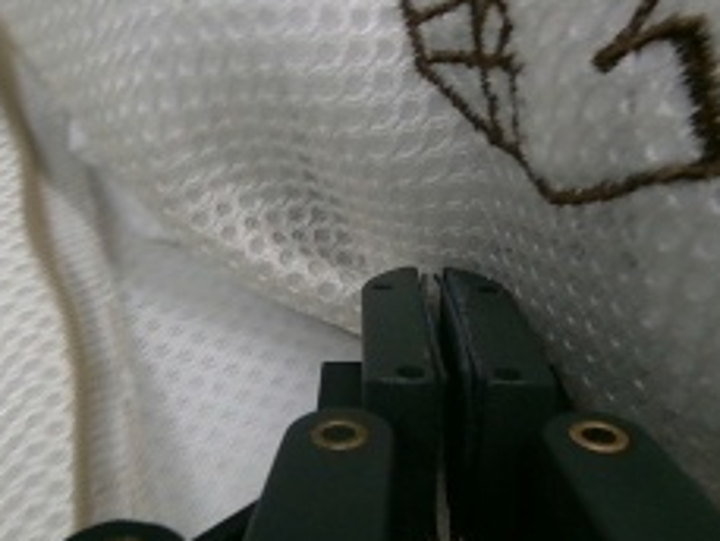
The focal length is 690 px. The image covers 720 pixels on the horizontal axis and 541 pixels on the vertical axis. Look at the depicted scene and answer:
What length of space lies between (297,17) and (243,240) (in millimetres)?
40

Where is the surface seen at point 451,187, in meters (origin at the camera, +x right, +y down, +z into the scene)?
(0.015, -0.013, 0.109)

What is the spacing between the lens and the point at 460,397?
8.2 cm

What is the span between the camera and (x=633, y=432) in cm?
6.9

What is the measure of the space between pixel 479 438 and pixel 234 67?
0.081 metres

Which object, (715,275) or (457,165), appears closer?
(715,275)

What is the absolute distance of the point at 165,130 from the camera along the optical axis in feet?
0.412

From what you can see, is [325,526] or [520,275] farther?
[520,275]

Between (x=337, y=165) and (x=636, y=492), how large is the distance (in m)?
0.078

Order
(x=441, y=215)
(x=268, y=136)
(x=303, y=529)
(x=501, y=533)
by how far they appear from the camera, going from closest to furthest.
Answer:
1. (x=303, y=529)
2. (x=501, y=533)
3. (x=441, y=215)
4. (x=268, y=136)

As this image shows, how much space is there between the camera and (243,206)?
124 millimetres

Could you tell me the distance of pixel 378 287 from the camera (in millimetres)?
103

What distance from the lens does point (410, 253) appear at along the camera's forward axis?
11.6cm

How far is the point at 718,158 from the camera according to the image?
0.082m

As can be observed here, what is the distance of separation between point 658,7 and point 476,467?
0.193 ft

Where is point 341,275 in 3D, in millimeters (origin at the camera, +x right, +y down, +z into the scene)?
(-3, 1, 126)

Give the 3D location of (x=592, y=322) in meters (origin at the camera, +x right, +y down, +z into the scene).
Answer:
(0.032, 0.007, 0.094)

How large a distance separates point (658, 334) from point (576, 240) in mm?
18

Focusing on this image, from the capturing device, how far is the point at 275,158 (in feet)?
0.381

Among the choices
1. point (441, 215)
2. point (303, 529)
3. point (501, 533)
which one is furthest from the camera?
point (441, 215)

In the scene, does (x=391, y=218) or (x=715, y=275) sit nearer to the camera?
(x=715, y=275)

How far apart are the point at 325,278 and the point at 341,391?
40mm

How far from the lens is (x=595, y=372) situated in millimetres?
91
